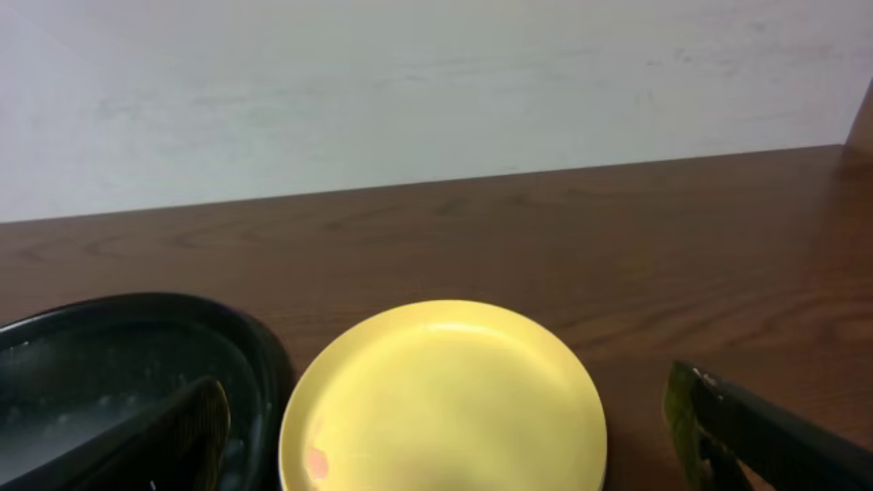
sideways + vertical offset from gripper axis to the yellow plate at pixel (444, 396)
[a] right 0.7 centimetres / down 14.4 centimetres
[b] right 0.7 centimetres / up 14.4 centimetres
[a] right 0.7 centimetres / down 14.4 centimetres
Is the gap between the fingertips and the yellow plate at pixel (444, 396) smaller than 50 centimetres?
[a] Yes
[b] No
[a] Yes
